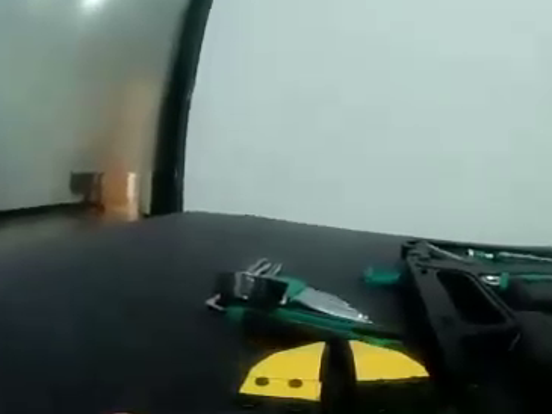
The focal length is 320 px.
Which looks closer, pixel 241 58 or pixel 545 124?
pixel 545 124

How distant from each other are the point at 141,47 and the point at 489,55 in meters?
0.727

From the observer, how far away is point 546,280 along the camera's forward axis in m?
0.194

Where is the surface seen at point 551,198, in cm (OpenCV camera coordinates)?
(56.4, -1.6, 48.5)

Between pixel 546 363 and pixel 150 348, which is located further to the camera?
pixel 150 348

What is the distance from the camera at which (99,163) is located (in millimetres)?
542

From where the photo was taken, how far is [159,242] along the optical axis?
385 mm

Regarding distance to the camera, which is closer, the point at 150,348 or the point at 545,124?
the point at 150,348

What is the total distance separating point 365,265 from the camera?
348mm

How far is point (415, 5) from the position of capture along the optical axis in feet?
1.771

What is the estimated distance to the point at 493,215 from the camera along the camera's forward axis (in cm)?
53.3

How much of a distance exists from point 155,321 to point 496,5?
0.808 meters

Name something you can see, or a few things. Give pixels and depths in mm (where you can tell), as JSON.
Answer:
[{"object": "white wall", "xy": [493, 52], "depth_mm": 497}, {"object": "open black toolbox", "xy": [493, 312], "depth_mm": 142}, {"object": "black table", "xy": [55, 310]}]

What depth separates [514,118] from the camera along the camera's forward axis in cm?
49.9

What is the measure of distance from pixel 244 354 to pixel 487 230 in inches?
22.94

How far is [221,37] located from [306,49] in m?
0.214

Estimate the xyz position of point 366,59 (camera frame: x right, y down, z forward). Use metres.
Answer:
(0.173, -0.302, 0.585)

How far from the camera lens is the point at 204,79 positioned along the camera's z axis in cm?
69.6
